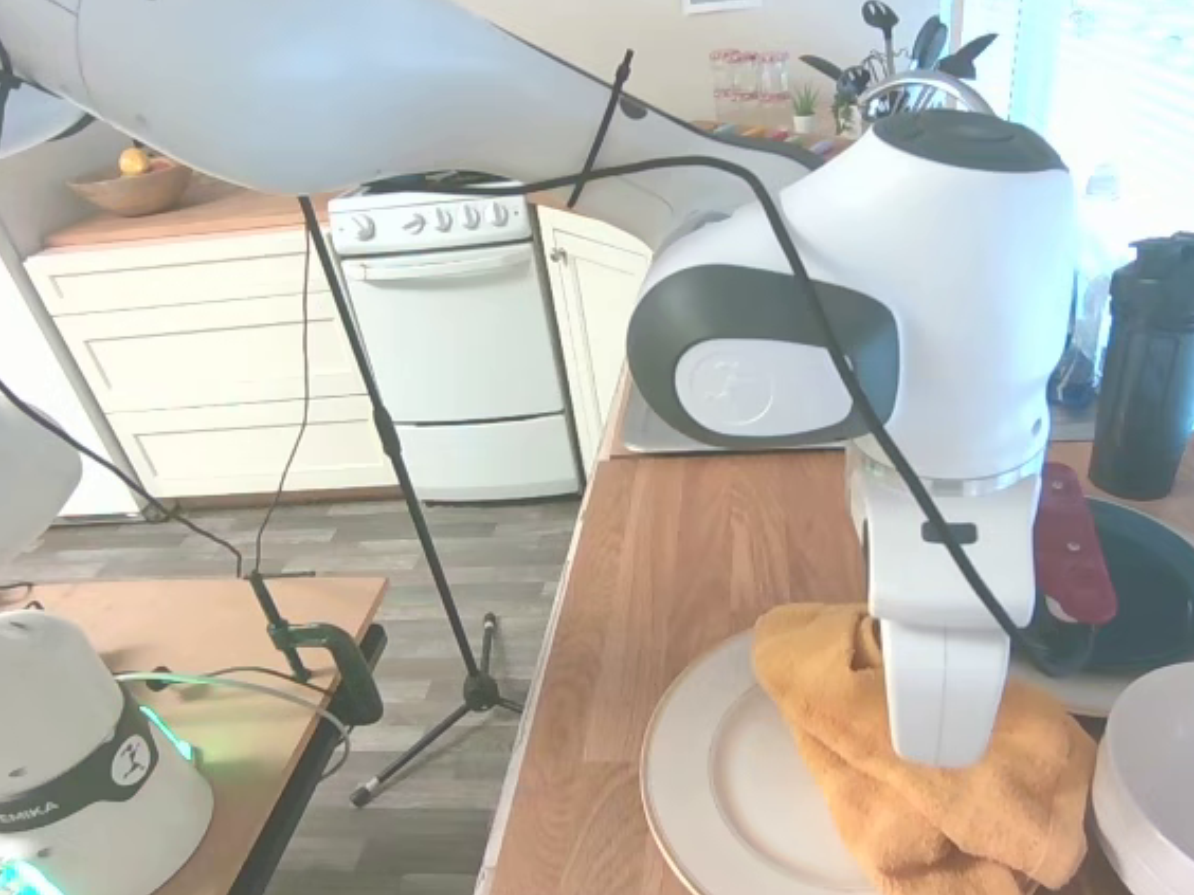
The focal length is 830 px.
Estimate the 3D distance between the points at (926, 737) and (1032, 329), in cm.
17.8
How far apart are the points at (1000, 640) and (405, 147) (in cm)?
32.3
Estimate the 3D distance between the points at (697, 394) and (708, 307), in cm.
3.7
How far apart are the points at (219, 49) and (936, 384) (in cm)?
28.4
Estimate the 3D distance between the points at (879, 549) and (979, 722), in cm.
8.3
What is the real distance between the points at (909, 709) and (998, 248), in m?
0.192
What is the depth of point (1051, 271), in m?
0.297
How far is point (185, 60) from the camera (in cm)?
28.5
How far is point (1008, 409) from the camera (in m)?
0.328
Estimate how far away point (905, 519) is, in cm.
35.0
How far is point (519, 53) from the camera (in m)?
0.376
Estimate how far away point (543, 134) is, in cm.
39.7
